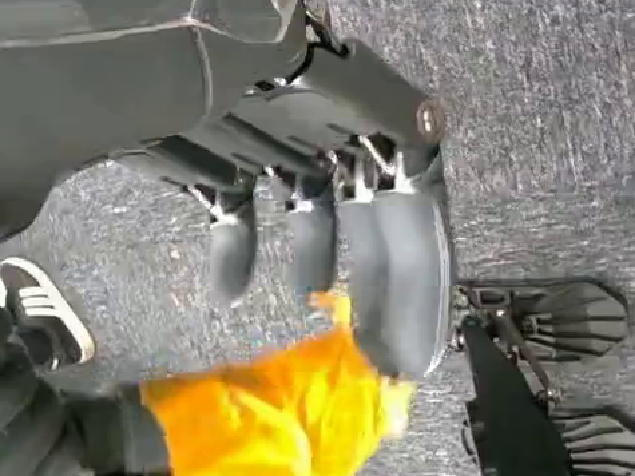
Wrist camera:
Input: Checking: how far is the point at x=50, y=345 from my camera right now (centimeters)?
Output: 120.9 centimeters, roughly.
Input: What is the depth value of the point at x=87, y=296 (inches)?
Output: I'd say 47.3 inches.
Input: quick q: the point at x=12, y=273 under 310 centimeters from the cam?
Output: yes
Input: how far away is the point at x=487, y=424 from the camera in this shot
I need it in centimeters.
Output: 43.4 centimeters.
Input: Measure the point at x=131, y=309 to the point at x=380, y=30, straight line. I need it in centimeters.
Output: Estimated: 72.5 centimeters.
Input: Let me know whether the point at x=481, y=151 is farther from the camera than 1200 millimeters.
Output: no
